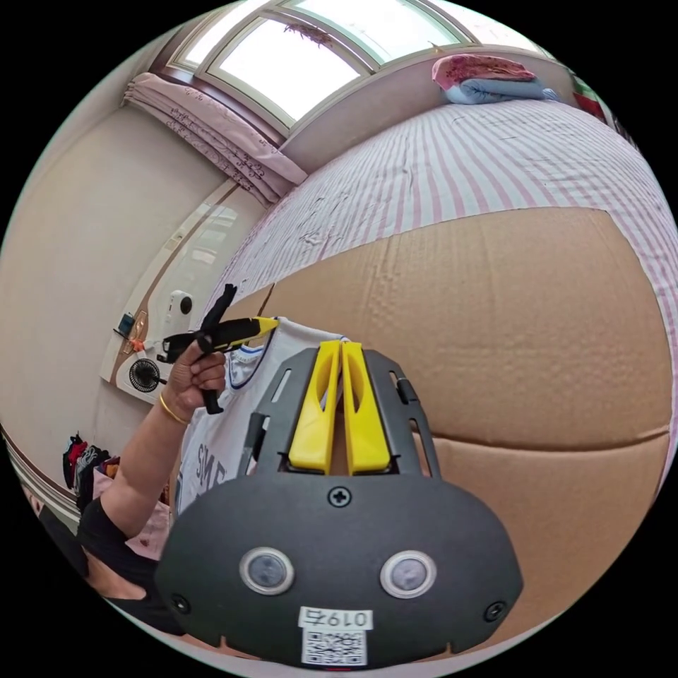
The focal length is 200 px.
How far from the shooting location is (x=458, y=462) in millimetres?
126

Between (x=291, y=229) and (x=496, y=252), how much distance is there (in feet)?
3.007

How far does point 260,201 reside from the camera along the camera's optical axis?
175.3 centimetres

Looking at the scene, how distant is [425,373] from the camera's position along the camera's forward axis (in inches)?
7.01

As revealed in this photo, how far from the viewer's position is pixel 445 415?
0.151 meters

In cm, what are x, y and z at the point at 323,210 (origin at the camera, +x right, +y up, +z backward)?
(-7.2, 52.5, -67.3)

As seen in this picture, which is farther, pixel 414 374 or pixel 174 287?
pixel 174 287

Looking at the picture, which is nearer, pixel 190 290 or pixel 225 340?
pixel 225 340

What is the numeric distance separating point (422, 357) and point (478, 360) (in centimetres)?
5.4

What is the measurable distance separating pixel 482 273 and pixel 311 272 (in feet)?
1.124

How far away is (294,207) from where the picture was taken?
107.7 cm

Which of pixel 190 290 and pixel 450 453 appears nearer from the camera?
pixel 450 453

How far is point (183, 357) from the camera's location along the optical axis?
9.04 inches

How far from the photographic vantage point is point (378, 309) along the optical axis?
25.0 centimetres

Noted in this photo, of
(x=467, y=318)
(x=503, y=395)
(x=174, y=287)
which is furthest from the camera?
(x=174, y=287)

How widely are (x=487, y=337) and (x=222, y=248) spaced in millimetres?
2101

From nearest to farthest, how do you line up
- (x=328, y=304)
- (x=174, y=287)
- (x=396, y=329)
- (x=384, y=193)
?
1. (x=396, y=329)
2. (x=328, y=304)
3. (x=384, y=193)
4. (x=174, y=287)

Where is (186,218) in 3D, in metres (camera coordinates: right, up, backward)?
(-1.471, 1.192, -1.291)

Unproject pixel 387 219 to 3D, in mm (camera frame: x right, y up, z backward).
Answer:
(98, 271, -375)

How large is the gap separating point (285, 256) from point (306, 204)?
48.3 cm

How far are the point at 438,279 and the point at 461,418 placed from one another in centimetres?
15.6

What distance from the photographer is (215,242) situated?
4.938 ft

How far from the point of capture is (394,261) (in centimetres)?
27.2
